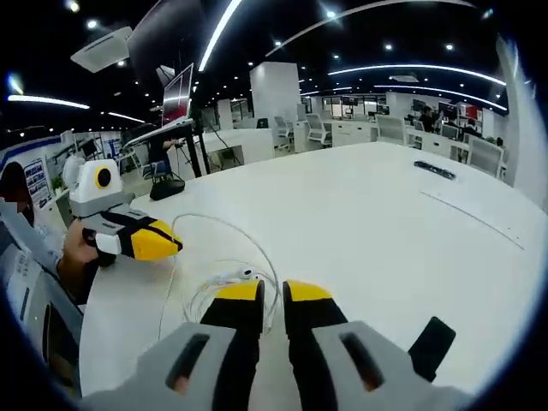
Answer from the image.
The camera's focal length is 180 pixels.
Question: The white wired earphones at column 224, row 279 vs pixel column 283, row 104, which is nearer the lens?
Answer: the white wired earphones at column 224, row 279

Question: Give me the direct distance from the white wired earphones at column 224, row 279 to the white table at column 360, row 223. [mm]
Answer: 195 mm

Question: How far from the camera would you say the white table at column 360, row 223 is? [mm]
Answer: 240 mm

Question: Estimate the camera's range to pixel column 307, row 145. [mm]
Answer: 3574 mm

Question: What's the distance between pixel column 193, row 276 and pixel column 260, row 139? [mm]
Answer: 2053 mm

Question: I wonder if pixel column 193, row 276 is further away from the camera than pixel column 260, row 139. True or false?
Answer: false

